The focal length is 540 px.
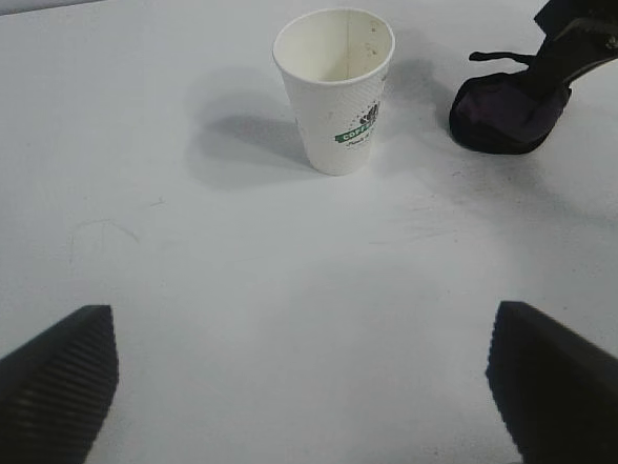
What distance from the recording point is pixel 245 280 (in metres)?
0.42

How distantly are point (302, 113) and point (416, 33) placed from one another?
248 millimetres

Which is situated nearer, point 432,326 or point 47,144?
point 432,326

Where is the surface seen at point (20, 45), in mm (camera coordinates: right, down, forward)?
(-340, -220, 638)

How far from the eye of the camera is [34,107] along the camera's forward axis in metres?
0.57

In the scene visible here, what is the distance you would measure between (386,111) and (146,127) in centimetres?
23.6

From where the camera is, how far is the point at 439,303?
0.40m

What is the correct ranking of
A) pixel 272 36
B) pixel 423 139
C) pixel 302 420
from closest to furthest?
pixel 302 420, pixel 423 139, pixel 272 36

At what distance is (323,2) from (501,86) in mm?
273

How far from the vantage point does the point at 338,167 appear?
468mm

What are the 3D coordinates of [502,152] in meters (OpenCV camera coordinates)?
(0.174, -0.072, 0.486)

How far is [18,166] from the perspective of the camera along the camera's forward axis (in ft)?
1.70

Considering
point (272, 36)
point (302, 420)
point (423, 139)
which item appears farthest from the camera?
point (272, 36)

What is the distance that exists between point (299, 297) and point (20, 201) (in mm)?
276

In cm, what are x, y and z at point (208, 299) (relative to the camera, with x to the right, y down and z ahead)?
(-7.7, 5.1, 41.7)

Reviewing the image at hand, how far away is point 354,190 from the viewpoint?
1.528 ft

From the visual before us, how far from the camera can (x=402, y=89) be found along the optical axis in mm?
536

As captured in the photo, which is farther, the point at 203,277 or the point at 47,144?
the point at 47,144

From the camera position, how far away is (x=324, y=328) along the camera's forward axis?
396 mm

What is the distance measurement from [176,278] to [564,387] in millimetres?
367

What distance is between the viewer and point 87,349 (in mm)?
108

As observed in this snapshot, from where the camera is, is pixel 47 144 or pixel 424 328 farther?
pixel 47 144

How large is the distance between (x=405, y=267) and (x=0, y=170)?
0.39 m
